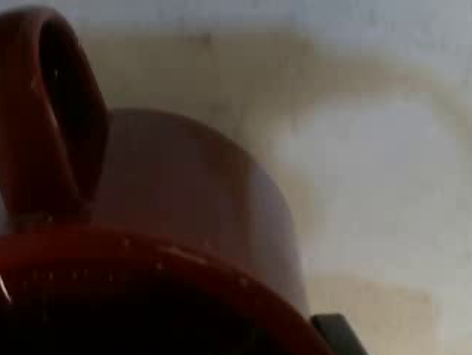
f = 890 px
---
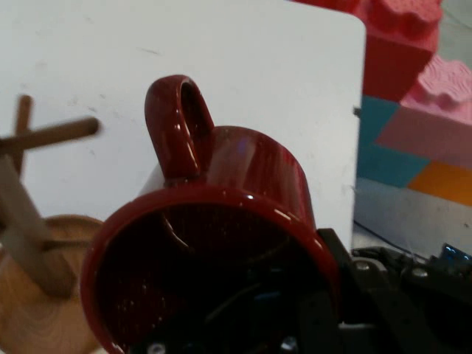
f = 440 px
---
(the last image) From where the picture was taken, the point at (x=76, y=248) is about 33 cm away.
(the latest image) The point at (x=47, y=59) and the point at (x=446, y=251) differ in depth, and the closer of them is the point at (x=47, y=59).
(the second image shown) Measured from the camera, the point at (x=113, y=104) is 57 cm away.
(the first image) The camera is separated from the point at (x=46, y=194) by 14 cm.
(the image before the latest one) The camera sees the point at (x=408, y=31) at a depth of 26 cm.
